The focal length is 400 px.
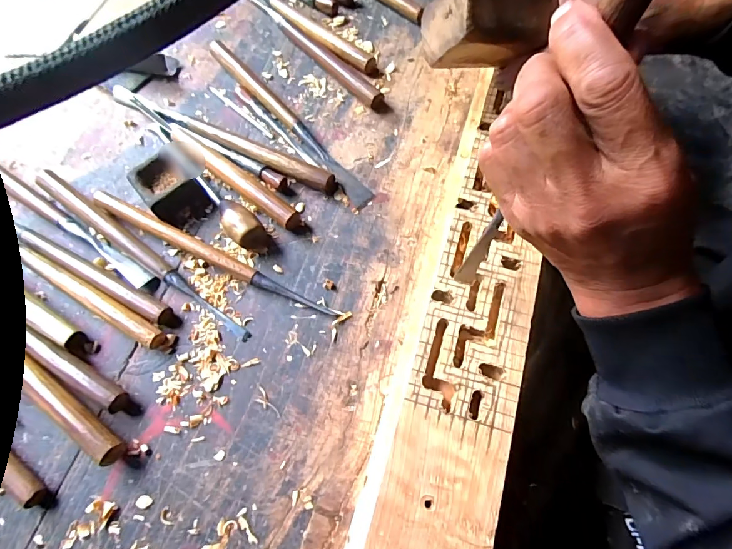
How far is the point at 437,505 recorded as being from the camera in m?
0.239

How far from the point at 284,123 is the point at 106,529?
0.357 meters

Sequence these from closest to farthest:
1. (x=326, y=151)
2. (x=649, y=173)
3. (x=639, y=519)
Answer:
(x=649, y=173)
(x=639, y=519)
(x=326, y=151)

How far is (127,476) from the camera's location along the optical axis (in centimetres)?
28.5

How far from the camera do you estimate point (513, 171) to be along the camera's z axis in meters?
0.191

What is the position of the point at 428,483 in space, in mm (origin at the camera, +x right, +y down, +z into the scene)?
(38, 128, 245)

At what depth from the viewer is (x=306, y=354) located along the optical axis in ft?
1.009

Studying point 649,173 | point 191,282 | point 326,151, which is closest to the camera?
point 649,173

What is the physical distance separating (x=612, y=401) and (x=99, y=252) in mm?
407

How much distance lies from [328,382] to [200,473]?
10.8 centimetres

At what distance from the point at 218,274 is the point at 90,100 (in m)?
0.260

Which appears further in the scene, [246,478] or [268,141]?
[268,141]

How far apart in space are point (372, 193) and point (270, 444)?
0.221 metres

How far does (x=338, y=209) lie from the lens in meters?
0.356

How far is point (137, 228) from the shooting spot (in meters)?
0.356

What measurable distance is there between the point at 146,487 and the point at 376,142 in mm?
337

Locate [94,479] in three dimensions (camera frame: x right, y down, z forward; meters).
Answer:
(-0.195, 0.147, 0.285)

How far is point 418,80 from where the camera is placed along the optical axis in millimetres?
407

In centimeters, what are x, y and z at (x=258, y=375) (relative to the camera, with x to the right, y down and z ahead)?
(-8.2, 7.7, 30.5)

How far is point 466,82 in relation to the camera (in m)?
0.399

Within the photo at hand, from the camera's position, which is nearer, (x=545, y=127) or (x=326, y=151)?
(x=545, y=127)

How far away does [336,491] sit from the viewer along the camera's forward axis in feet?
0.892

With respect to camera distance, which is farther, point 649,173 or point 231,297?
point 231,297
